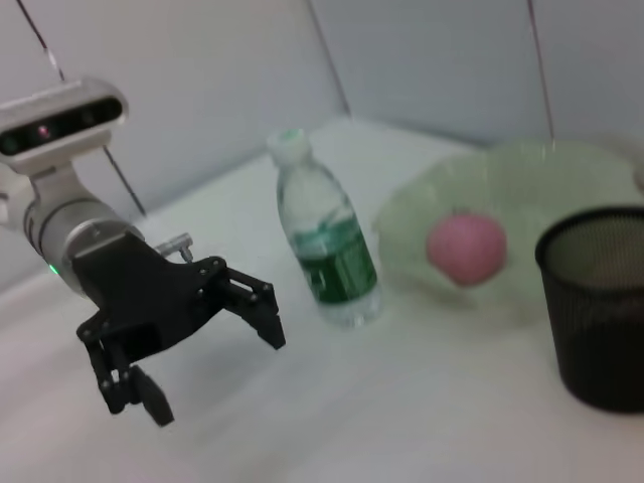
Work out which of the pen holder and the bottle is closer to the camera. Answer in JSON.
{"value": "pen holder"}
Do you know how wide the bottle is? Use millimetres. Answer in JSON.
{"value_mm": 59}
